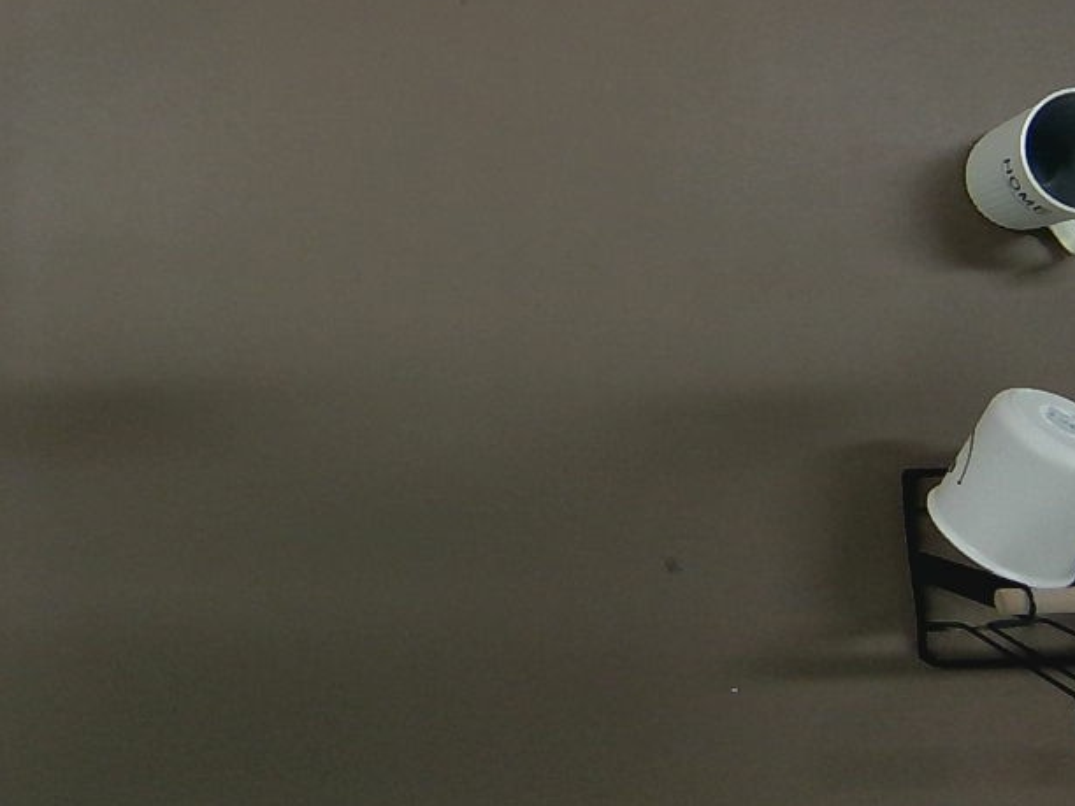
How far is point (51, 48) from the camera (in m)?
0.878
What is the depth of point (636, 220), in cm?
85.8
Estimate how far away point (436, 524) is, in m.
0.839
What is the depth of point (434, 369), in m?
0.849
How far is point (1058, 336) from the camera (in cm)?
85.0
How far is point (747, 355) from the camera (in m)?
0.848
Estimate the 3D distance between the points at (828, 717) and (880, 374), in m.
0.237
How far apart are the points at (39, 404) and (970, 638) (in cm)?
66.4
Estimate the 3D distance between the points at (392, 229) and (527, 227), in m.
0.097
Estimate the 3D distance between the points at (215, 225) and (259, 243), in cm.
3.4
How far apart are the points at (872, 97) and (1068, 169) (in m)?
0.144
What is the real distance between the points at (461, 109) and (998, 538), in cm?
44.8
